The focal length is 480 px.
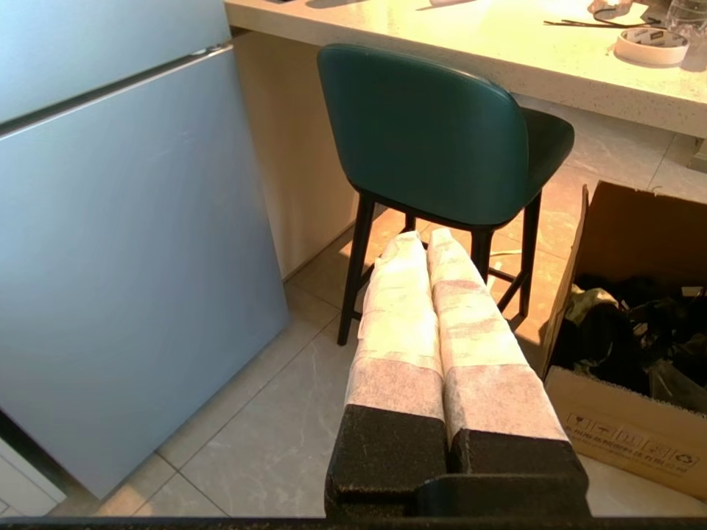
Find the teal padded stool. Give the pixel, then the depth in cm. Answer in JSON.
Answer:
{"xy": [428, 133], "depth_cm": 76.1}

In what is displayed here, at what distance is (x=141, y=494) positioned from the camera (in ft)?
3.620

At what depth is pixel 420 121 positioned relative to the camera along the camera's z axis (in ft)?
2.469

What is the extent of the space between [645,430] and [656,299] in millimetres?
405

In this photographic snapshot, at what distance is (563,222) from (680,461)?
1023 millimetres

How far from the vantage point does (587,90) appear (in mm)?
593

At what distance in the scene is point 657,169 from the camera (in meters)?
1.952

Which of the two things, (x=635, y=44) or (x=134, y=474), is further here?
(x=134, y=474)

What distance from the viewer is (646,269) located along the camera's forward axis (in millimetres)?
1182

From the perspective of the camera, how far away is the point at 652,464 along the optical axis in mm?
933

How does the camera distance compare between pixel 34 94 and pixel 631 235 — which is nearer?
pixel 34 94

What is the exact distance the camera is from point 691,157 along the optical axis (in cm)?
200.6

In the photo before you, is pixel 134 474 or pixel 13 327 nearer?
pixel 13 327

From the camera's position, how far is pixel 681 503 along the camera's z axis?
3.104 ft

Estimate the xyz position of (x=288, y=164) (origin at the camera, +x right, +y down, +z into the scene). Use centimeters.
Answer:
(-16.6, -25.9, 124.5)

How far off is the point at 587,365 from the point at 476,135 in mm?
676

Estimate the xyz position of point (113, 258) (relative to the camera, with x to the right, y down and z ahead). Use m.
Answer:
(-0.424, -0.012, 0.870)

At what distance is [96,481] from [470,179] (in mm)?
998
